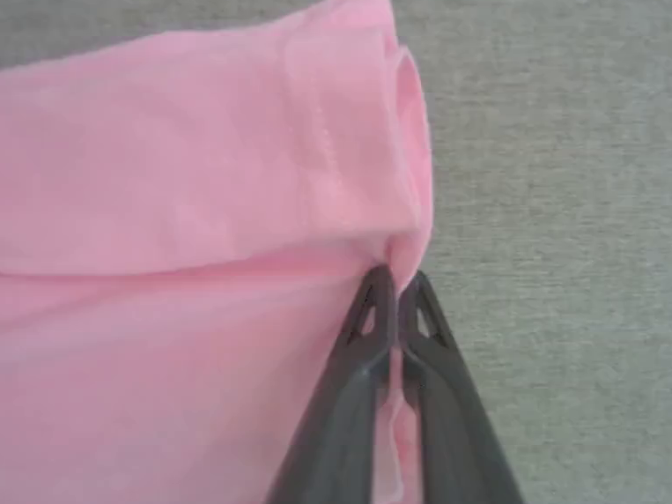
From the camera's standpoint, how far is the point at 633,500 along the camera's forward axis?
130 millimetres

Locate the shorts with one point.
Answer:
[80, 233]

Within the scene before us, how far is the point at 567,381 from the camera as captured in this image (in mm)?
127

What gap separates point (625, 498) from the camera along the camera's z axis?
0.426 feet

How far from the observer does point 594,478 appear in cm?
13.0

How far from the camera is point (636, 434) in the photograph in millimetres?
127

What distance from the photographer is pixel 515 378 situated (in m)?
0.127

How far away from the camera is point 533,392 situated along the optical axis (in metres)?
0.127

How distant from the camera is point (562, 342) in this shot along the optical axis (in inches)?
4.91
